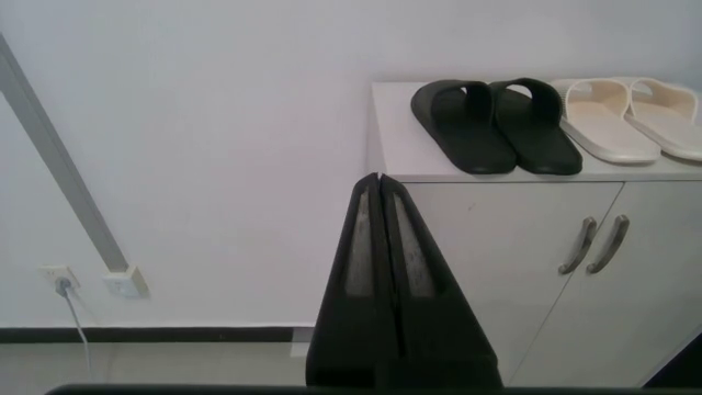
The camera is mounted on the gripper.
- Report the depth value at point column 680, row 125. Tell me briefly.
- The camera depth at point column 680, row 125 is 16.0 inches.
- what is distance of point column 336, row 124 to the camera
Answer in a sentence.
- The image puts point column 336, row 124 at a depth of 23.2 inches.
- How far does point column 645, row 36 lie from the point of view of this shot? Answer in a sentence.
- The distance from the camera to point column 645, row 36 comes out to 21.0 inches.
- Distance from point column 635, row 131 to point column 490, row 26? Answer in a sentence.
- distance from point column 490, row 26 to point column 635, row 131 is roughly 9.6 inches
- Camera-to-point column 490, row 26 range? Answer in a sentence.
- The distance between the lens and point column 490, row 26 is 20.2 inches.
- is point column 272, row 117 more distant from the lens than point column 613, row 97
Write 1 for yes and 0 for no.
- 1
